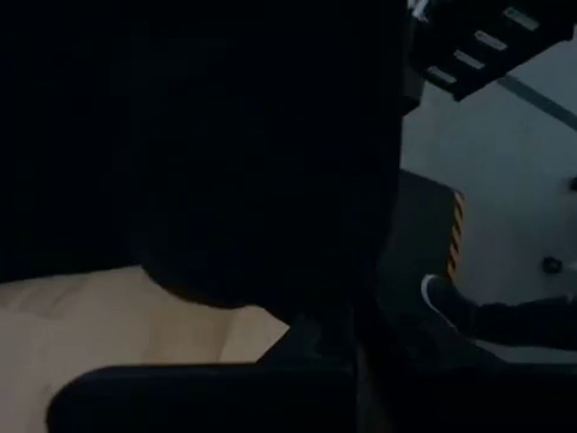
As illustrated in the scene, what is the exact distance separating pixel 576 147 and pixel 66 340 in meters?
1.96

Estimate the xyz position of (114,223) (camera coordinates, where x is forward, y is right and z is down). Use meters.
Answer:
(0.263, -0.112, 0.004)

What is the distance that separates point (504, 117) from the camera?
148.4cm

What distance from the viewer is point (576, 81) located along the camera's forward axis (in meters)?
1.68

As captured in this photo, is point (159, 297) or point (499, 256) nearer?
point (159, 297)

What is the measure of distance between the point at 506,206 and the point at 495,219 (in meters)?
0.08

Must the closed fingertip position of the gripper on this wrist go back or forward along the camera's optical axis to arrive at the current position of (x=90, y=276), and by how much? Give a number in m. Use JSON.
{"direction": "forward", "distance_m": 0.150}

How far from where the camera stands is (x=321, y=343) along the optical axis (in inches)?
2.54

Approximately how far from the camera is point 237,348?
0.28 meters

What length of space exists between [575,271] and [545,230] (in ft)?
0.70

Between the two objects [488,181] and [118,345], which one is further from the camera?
[488,181]

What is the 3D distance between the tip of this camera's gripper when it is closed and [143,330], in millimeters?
198

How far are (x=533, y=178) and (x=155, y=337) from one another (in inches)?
64.11

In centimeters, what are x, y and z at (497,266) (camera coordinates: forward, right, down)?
(134.1, 75.7, 18.1)

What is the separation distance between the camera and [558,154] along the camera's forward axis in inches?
60.54

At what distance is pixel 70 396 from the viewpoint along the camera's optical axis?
0.122 feet

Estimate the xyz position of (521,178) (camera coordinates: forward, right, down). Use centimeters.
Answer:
(145.0, 91.8, -15.0)

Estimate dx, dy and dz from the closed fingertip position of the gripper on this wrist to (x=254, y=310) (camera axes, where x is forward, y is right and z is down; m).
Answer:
(0.175, -0.045, 0.048)

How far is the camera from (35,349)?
24.4 cm

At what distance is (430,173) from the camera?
52.47 inches

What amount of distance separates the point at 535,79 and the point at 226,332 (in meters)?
1.86

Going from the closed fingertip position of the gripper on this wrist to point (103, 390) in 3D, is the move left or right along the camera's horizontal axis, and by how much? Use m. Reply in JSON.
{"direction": "left", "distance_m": 0.037}

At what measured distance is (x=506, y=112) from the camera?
4.896 ft

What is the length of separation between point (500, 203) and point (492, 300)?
1.196 ft

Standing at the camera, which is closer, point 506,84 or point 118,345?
point 118,345
